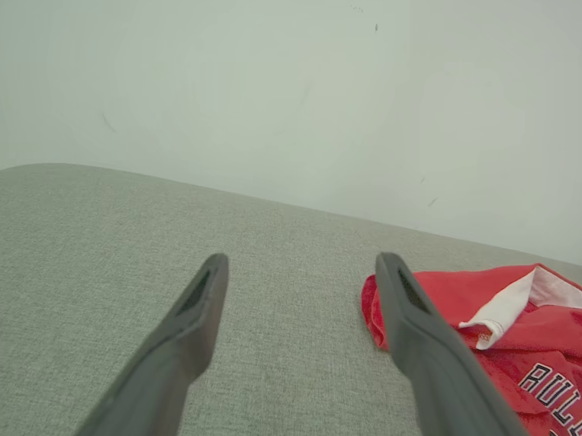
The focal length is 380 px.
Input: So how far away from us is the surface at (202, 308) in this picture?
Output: About 8.6 cm.
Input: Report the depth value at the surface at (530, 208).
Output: About 64.5 cm.
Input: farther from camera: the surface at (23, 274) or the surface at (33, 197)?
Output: The surface at (33, 197).
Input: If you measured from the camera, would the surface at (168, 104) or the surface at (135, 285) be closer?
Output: The surface at (135, 285).
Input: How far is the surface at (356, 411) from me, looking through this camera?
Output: About 21.2 cm.
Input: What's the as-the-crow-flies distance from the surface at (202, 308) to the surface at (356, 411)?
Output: About 16.6 cm.
